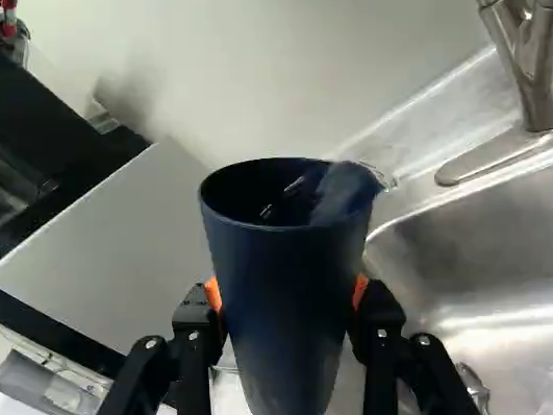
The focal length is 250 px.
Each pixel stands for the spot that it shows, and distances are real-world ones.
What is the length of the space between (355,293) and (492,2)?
0.29m

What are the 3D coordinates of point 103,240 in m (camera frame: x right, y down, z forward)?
(-0.242, 0.047, 0.354)

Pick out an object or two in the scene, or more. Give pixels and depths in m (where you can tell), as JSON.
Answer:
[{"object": "steel sink", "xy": [505, 249], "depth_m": 0.312}, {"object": "dark blue cup", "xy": [281, 281]}]

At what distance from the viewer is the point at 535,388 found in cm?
26.6

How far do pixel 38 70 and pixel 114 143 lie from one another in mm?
363

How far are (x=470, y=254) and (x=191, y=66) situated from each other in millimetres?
555

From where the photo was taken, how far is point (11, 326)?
0.26 metres

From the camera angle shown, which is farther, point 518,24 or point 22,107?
point 22,107

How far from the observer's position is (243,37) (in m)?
0.42

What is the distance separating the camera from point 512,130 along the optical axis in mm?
299

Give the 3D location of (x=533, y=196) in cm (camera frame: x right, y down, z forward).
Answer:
(29.4, -1.3, 27.0)

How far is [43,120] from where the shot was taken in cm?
39.5

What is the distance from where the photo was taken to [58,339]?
281 millimetres

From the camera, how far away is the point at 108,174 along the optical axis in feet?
1.40

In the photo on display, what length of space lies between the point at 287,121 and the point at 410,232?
0.29m

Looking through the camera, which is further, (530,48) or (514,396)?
(514,396)

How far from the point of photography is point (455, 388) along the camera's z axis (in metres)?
0.09

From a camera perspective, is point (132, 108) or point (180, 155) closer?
point (180, 155)
